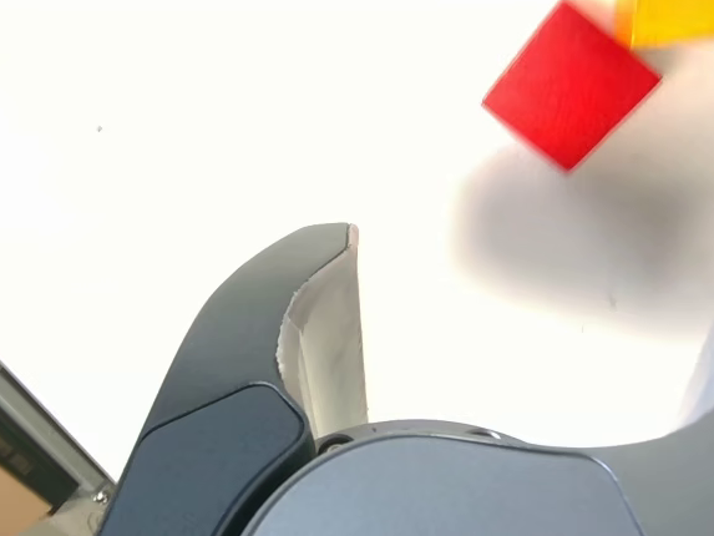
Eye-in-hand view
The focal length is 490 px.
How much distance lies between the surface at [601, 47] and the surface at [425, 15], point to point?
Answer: About 7.4 cm, straight-line.
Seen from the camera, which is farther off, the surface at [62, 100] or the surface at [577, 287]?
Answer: Probably the surface at [62, 100].
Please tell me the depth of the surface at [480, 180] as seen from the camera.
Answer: About 21.7 cm from the camera.
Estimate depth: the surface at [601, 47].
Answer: Looks like 14.7 cm.
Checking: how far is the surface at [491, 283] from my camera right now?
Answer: 23.9 cm.
